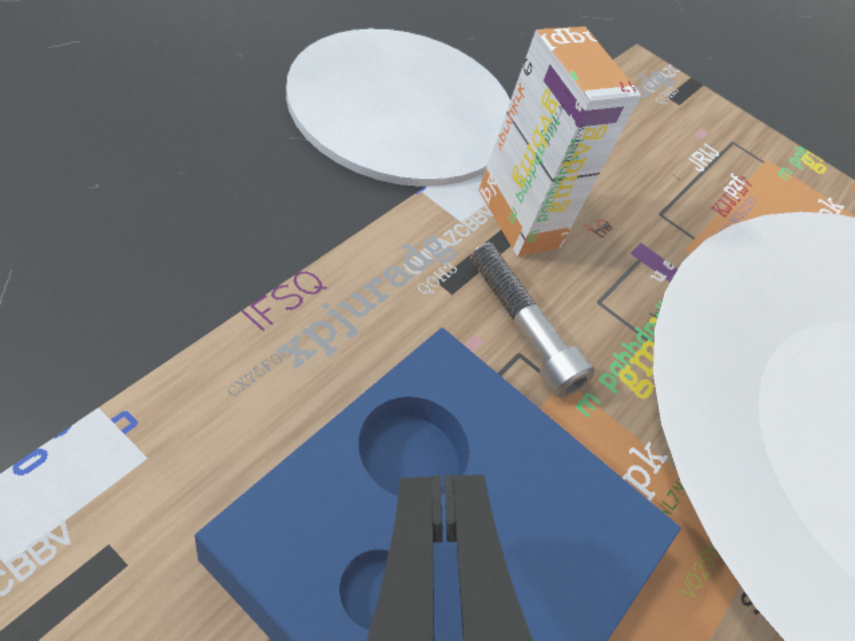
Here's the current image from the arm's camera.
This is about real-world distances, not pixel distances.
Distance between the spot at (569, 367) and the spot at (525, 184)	7 cm
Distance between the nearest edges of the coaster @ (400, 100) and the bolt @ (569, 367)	4 cm
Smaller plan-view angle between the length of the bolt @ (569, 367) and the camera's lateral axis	61 degrees
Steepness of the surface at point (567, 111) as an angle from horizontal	90 degrees
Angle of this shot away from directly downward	38 degrees
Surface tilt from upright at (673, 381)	72 degrees
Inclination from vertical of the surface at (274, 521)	90 degrees
